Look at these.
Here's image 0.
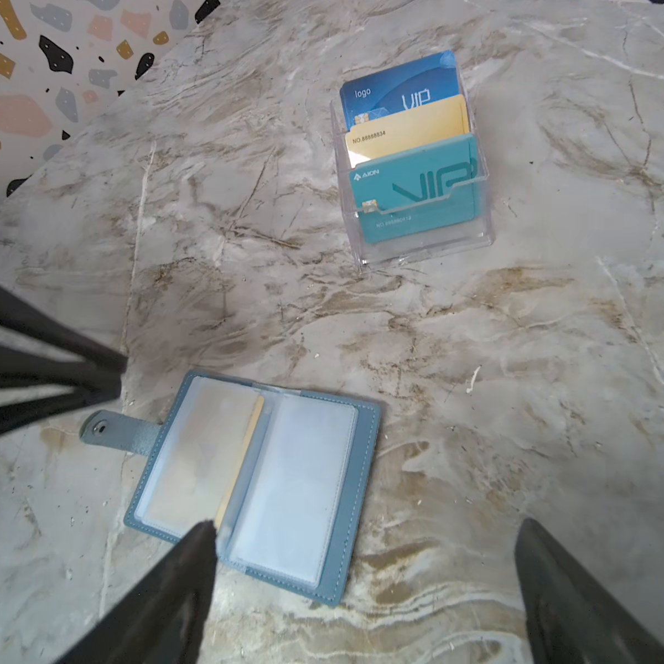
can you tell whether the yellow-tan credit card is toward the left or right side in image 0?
Right.
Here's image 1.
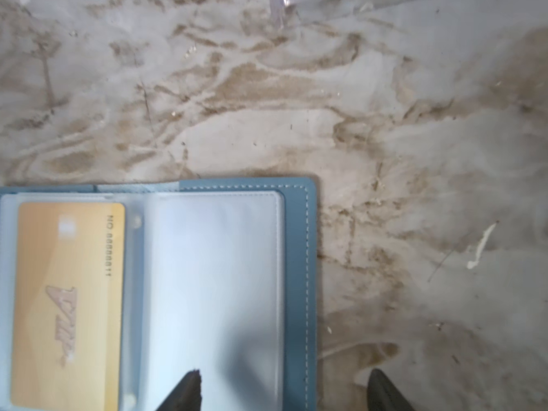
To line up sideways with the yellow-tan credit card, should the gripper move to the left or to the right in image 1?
Left.
